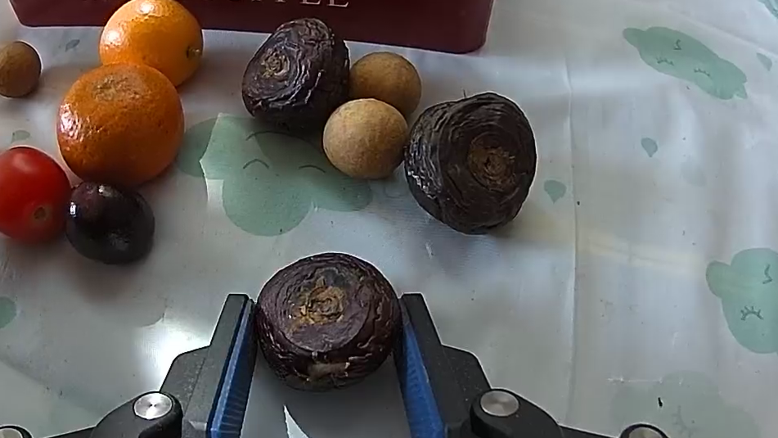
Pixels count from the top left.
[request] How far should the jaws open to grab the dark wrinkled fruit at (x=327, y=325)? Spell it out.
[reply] Three centimetres.
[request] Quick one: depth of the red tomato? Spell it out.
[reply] Thirteen centimetres.
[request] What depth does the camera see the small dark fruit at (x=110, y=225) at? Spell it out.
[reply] Thirteen centimetres.
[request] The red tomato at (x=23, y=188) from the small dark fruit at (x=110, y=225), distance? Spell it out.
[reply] Three centimetres.
